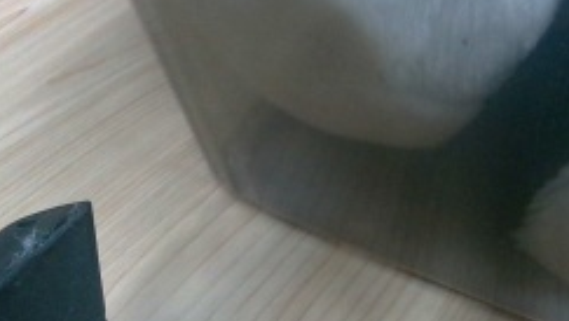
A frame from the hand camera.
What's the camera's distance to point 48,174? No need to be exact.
approximately 19 cm
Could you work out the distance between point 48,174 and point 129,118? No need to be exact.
approximately 4 cm
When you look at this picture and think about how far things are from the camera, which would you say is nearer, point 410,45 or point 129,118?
point 410,45
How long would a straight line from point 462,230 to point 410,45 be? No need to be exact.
approximately 6 cm
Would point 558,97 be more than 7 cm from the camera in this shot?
yes
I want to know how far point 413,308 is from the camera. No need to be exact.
approximately 15 cm
